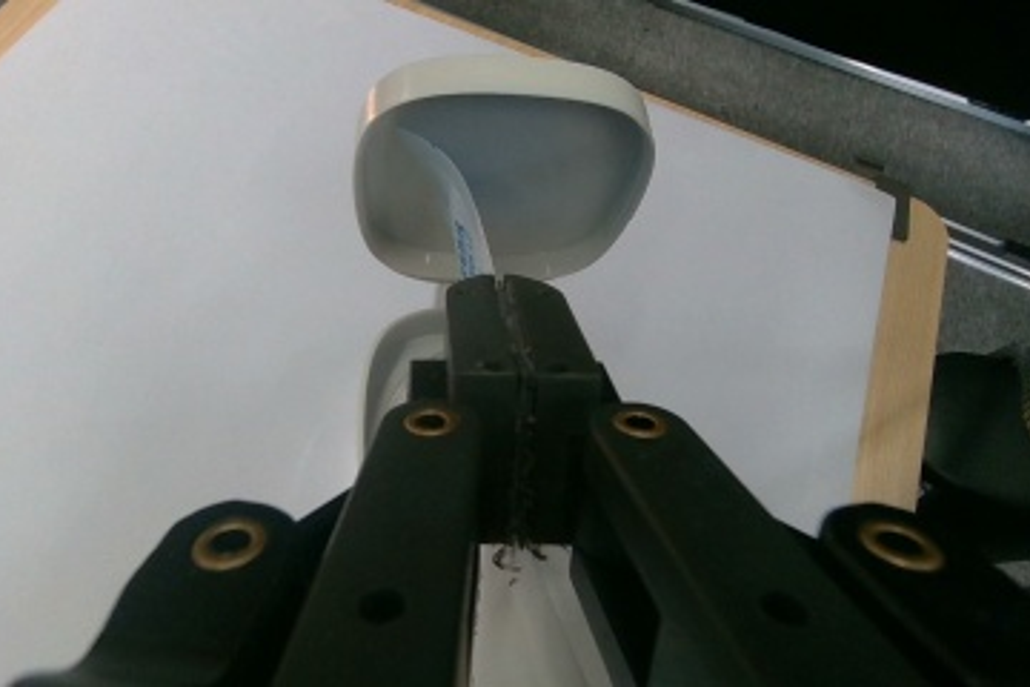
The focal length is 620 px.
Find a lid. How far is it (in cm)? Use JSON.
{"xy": [510, 133], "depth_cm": 14.6}
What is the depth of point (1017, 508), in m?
0.32
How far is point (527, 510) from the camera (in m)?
0.09
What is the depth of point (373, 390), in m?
0.19
